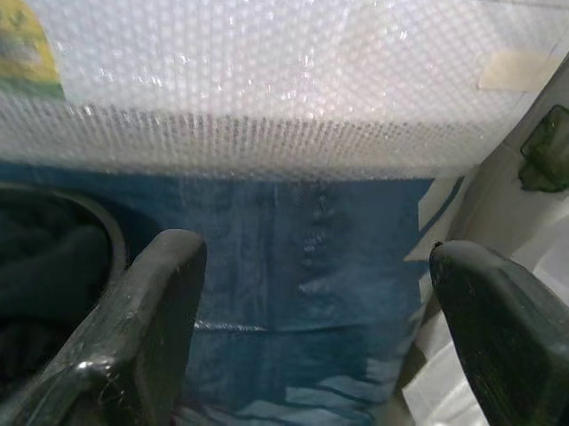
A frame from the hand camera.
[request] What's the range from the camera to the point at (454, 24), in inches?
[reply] 10.9 inches
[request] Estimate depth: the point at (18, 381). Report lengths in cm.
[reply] 17.8 centimeters
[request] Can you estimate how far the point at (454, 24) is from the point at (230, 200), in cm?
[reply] 24.2 centimeters
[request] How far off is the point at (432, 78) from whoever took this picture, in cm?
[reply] 30.6 centimeters
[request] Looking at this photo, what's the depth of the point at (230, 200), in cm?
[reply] 35.6 centimeters
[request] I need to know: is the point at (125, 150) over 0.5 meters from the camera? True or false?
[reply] false
